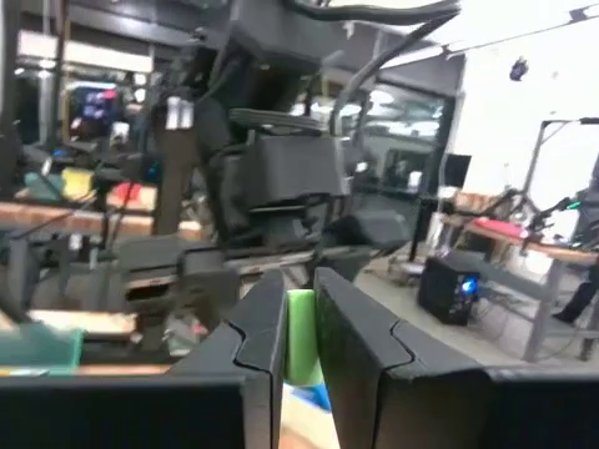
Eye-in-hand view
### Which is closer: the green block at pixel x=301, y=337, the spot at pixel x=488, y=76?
The green block at pixel x=301, y=337.

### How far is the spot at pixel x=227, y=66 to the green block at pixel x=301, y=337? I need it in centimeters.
~19.0 centimeters.

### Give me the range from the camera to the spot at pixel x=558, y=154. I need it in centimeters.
~397.9 centimeters.

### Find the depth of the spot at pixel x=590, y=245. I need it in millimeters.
~3163 millimeters.

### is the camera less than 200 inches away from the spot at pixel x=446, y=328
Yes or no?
Yes.

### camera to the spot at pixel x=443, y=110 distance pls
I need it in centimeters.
~504.0 centimeters.

